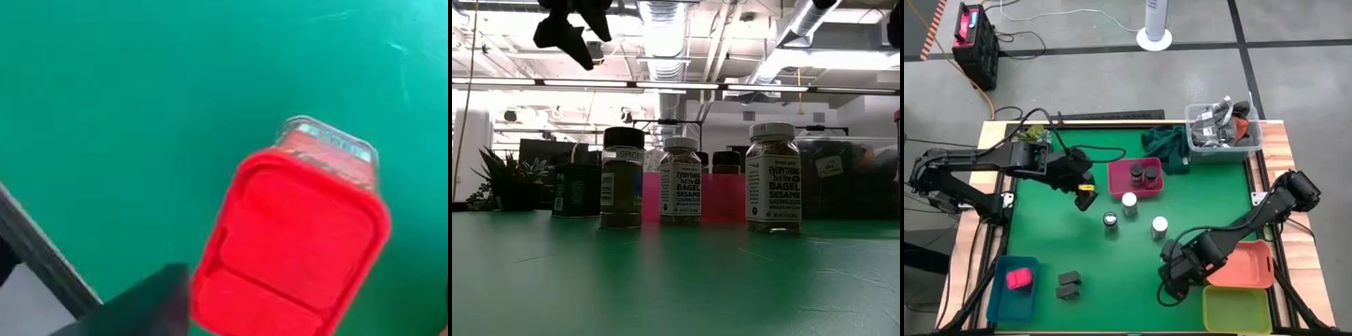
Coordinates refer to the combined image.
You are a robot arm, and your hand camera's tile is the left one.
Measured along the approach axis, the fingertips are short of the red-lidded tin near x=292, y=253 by 2.4 cm.
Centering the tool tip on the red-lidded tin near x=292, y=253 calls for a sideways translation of 0.7 cm left.
